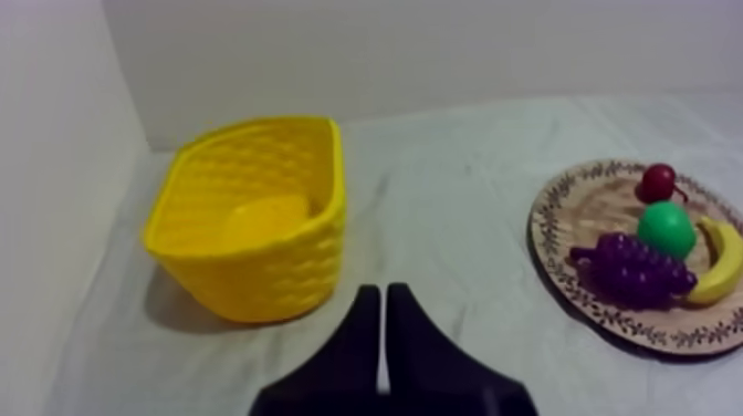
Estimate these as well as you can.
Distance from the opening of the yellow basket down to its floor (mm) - 114 mm
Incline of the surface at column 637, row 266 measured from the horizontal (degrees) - 25°
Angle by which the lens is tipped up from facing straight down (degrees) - 52°
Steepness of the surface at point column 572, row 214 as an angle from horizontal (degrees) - 8°
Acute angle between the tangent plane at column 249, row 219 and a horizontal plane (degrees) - 11°
